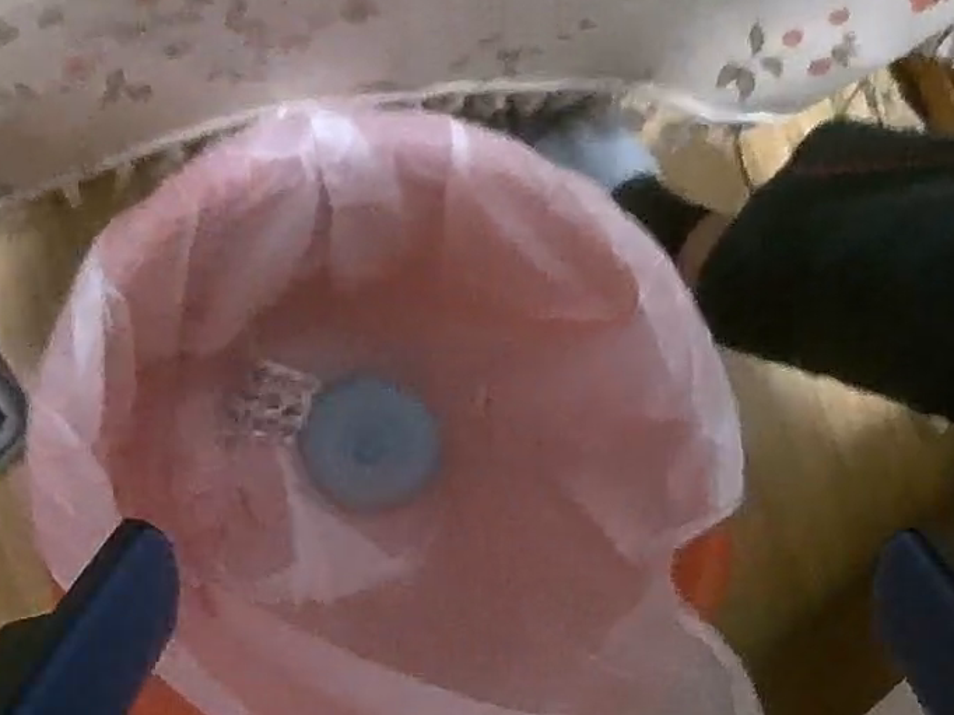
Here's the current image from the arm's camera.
> The blue disc located at (368, 444) width?
(A) 6 inches (B) 3 inches
(B)
> At what distance from the camera does the blue disc located at (368, 444) appear?
(A) 19 inches (B) 10 inches
(A)
